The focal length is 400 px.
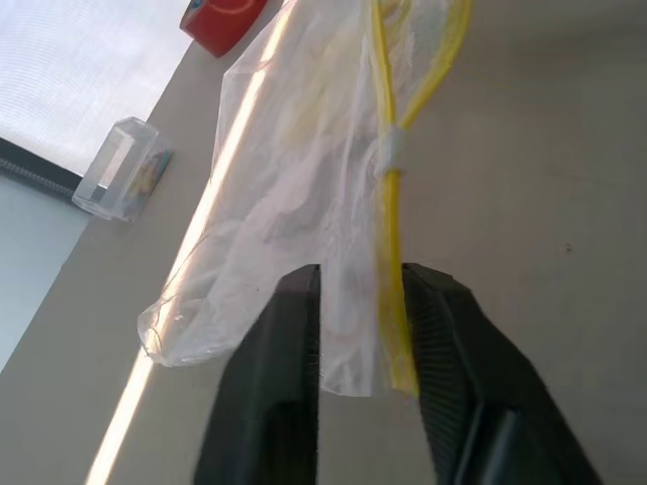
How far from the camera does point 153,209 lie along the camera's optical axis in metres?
0.380

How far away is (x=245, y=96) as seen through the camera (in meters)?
0.310

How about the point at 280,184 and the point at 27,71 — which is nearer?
the point at 280,184

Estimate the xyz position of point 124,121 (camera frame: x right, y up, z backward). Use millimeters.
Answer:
(-209, 130, -419)

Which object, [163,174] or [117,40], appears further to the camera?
[117,40]

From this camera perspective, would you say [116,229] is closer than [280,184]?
No

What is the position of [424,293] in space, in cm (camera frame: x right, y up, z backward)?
(2.1, -1.0, -8.2)

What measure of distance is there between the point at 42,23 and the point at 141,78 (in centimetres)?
16.1

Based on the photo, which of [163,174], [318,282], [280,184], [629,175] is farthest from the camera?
[163,174]

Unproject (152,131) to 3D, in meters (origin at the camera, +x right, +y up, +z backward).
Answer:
(-0.168, 0.111, -0.391)

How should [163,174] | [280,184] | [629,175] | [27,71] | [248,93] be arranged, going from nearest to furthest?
[629,175] < [280,184] < [248,93] < [163,174] < [27,71]

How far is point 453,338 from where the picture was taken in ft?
0.223

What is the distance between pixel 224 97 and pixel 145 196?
0.137m

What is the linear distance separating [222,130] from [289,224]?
175 mm

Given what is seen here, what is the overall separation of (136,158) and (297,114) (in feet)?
0.772

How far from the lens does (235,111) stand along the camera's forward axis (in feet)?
1.038

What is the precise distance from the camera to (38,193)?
725 mm

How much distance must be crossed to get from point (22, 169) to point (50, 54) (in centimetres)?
20.4

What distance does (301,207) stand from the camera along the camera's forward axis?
0.623ft

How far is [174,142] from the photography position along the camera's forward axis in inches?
16.79

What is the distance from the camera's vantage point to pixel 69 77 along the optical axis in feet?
2.276

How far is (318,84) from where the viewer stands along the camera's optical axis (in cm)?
23.5

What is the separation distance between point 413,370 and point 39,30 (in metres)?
0.836
